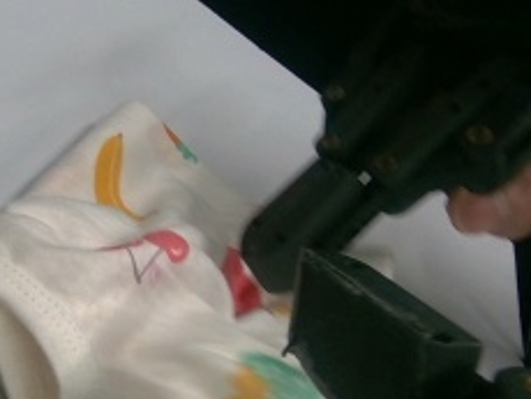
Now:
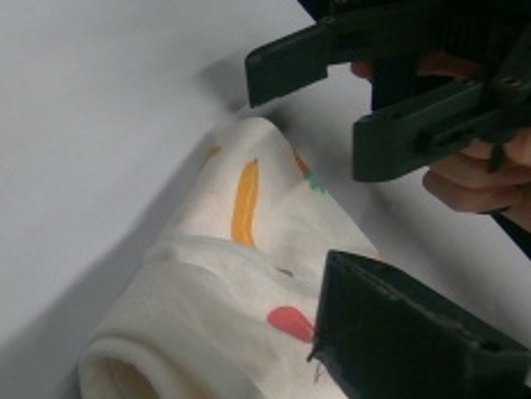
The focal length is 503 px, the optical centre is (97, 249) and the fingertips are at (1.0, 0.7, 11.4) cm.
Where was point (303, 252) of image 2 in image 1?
[175, 211]
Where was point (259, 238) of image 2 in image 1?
[129, 200]
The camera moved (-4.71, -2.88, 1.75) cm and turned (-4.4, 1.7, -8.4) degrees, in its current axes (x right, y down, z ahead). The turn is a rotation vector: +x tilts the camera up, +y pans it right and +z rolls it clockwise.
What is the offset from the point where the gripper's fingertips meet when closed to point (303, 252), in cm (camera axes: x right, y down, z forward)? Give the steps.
Match in image 1: (175, 211)
Lens distortion: small
With the camera's turn undone = (175, 211) rotated by (4.4, -1.7, 8.4) degrees = (168, 183)
Parallax in x = 168 − 303 = -135 px
Pixels from centre = 168 − 97 = 71 px
Depth = (focal length × move right − pixels from centre × move ahead) / parallax = (503 × (-4.71) − 71 × 1.75) / (-135) = (-2369.13 − 124.25) / (-135) = -2493.38 / (-135) = 18.5 cm
Right of the camera = (x − centre x) × depth / focal length = (303 − 97) × 18.5 / 503 = 7.6 cm
Down from the camera = (y − centre y) × depth / focal length = (252 − 249) × 18.5 / 503 = 0.1 cm
From the fingertips = (right, down, depth) − fingertips = (7.6, 0.1, 18.5) − (1.0, 0.7, 11.4) = (6.6, -0.6, 7.1) cm
Would the fingertips close on that exact spot? no
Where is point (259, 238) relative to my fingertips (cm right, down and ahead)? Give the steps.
Match in image 1: (129, 200)
Lens distortion: small
With the camera's turn undone = (129, 200) rotated by (4.4, -1.7, 8.4) degrees = (124, 165)
Parallax in x = 124 − 259 = -135 px
Pixels from centre = 124 − 97 = 27 px
Depth = (focal length × move right − pixels from centre × move ahead) / parallax = (503 × (-4.71) − 27 × 1.75) / (-135) = (-2369.13 − 47.25) / (-135) = -2416.38 / (-135) = 17.9 cm
Right of the camera = (x − centre x) × depth / focal length = (259 − 97) × 17.9 / 503 = 5.8 cm
Down from the camera = (y − centre y) × depth / focal length = (238 − 249) × 17.9 / 503 = -0.4 cm
From the fingertips = (right, down, depth) − fingertips = (5.8, -0.4, 17.9) − (1.0, 0.7, 11.4) = (4.8, -1.1, 6.5) cm
Would the fingertips close on that exact spot? no
